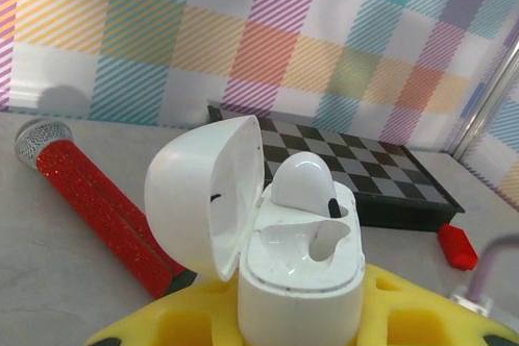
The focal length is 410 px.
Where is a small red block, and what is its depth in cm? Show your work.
Pixel: (461, 254)
Edges: (444, 225), (468, 269)
Span in the image = √((468 − 444)² + (269 − 225)²) = 50 px
True span ≈ 6.5 cm
Distance = focal length × true span ÷ span in the image = 410 × 6.5 ÷ 50 = 53.3 cm
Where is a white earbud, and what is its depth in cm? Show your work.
Pixel: (303, 184)
Edges: (275, 174), (335, 188)
Span in the image = √((335 − 275)² + (188 − 174)²) = 62 px
True span ≈ 1.2 cm
Distance = focal length × true span ÷ span in the image = 410 × 1.2 ÷ 62 = 7.9 cm
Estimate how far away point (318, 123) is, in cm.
72.6
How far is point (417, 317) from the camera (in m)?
0.068
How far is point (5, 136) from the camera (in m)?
0.430
